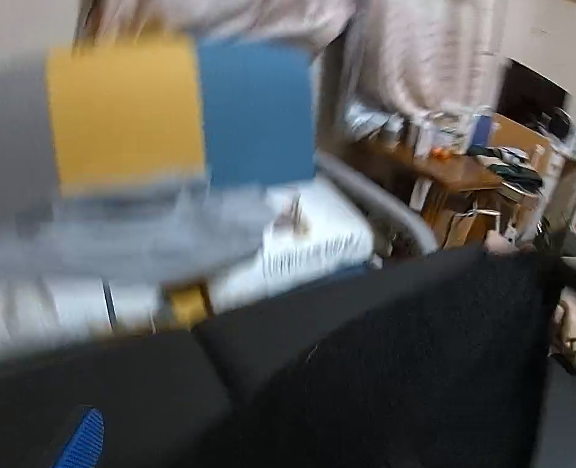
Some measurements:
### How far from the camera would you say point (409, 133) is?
1451 millimeters

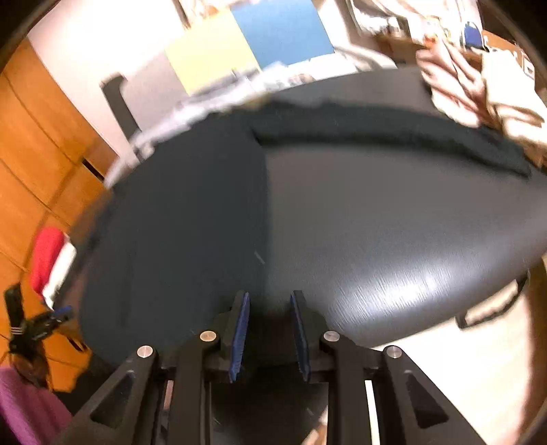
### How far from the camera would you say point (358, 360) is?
62 millimeters

